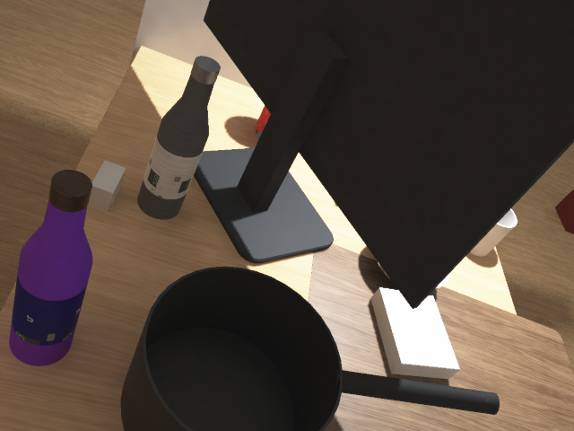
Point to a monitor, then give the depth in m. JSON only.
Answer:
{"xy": [392, 123], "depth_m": 0.630}

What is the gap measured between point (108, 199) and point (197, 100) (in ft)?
0.599

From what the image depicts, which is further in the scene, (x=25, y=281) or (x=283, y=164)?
(x=283, y=164)

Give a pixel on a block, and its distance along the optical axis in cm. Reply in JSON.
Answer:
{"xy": [106, 186], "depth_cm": 71.3}

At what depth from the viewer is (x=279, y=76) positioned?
0.779 metres

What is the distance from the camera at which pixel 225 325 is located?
0.666 m

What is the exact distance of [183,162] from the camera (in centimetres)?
69.4

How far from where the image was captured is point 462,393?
57.1 cm

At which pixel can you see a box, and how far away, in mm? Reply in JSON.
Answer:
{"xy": [413, 336], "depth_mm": 757}

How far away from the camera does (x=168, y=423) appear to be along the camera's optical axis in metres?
0.470

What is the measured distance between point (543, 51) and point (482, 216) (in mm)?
162

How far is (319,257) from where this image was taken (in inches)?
32.76

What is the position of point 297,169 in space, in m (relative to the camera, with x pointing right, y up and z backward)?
(0.018, 0.079, -0.962)

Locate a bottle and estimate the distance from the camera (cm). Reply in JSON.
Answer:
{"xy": [53, 275], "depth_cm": 46.9}

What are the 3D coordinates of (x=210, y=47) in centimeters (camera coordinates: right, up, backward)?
(-14.1, 30.8, -102.9)

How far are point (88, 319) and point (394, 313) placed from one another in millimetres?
398

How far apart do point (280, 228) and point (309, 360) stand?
0.255 meters

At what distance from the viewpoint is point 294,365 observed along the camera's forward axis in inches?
25.20

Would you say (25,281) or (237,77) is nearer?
(25,281)

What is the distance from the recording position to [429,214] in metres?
0.606

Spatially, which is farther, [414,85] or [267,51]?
[267,51]
